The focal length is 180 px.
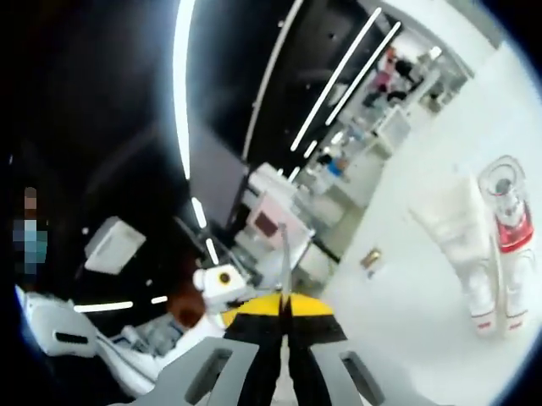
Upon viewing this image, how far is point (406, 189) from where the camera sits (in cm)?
50.4

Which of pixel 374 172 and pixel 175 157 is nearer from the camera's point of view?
pixel 175 157

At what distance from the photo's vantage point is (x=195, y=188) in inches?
38.75

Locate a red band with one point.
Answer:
(515, 237)

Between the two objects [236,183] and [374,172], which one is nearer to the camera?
[236,183]

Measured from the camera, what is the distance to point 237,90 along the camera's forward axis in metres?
2.183

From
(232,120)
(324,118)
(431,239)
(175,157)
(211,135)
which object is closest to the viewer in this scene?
(431,239)

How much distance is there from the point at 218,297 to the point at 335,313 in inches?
11.12

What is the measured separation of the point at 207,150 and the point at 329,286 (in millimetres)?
662

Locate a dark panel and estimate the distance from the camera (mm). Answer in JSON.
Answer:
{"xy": [266, 224], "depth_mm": 838}

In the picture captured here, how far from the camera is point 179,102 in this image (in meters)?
1.320

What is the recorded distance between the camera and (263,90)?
2.423 metres

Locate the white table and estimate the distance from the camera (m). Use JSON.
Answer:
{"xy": [406, 321], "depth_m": 0.187}

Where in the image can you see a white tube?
[457, 224]

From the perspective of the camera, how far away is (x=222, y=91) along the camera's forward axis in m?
2.018

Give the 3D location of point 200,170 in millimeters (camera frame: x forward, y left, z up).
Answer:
(789, 397, 201)

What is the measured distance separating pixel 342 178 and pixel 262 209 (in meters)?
2.332

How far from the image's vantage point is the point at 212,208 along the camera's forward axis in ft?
3.102

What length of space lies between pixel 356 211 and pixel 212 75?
3.211 meters

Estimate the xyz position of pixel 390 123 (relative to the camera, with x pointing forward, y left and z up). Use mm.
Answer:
(1315, -1008, 825)

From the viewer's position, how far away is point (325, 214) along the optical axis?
3694 millimetres
